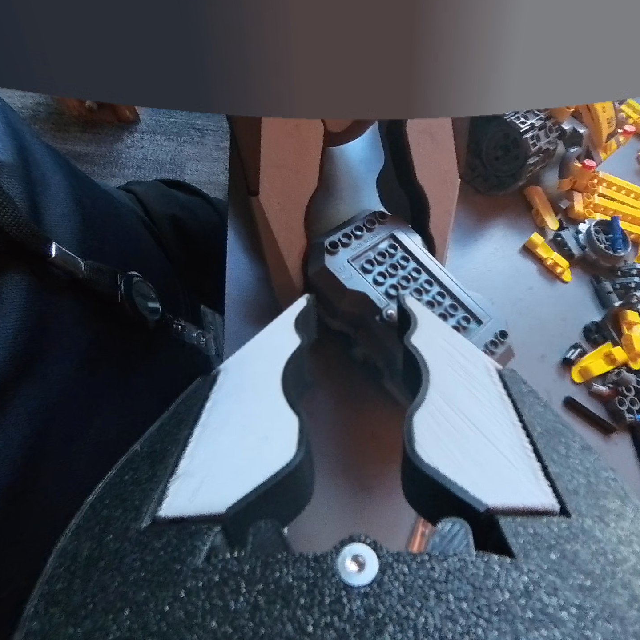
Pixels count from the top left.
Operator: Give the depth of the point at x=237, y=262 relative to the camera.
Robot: The depth is 20.2 cm.
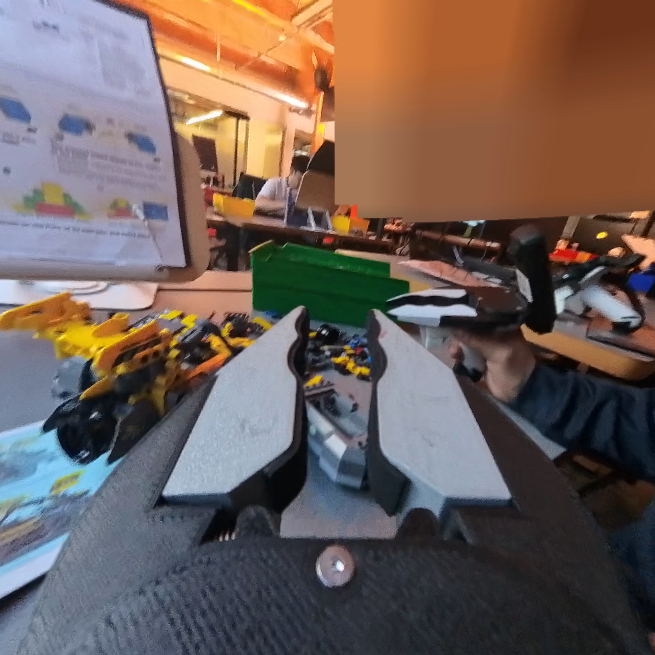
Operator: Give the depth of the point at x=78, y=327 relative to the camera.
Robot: The depth is 19.9 cm.
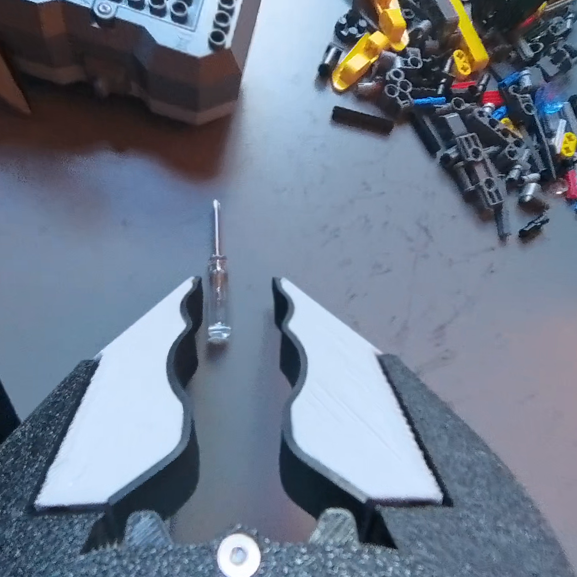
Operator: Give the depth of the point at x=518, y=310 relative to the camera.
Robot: The depth is 19.0 cm.
